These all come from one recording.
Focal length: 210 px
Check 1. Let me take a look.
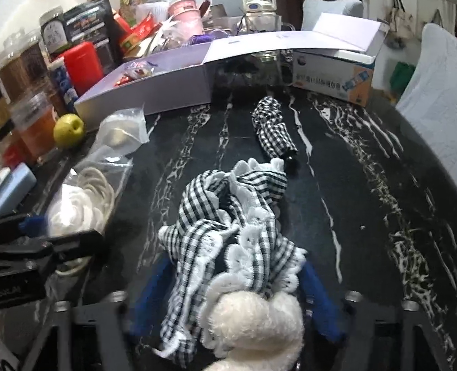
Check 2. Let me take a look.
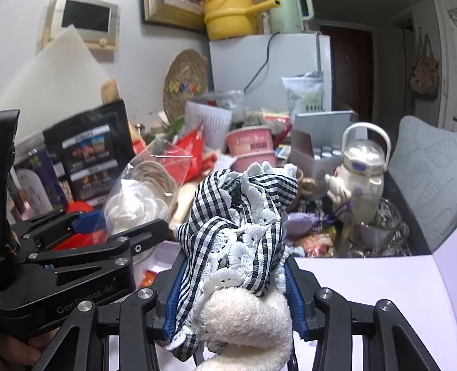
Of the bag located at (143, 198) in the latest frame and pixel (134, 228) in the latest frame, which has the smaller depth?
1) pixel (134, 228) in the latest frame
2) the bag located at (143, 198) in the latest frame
1
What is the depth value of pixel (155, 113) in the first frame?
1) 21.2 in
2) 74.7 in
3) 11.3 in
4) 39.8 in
3
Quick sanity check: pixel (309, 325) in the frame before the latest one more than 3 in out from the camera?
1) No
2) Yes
2
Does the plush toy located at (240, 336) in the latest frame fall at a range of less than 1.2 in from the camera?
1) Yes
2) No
2
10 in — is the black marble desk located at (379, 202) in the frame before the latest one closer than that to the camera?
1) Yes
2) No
1
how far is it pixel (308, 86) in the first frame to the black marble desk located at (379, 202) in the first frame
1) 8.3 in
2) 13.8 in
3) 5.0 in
1
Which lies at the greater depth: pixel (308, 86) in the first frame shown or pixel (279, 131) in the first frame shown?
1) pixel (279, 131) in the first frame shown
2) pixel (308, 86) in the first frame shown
2
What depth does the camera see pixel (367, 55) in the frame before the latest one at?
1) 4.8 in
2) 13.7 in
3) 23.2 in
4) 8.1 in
4
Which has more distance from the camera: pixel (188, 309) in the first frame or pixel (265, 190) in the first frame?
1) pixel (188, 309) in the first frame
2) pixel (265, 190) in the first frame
2
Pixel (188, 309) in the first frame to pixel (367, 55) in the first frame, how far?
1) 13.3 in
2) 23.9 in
1
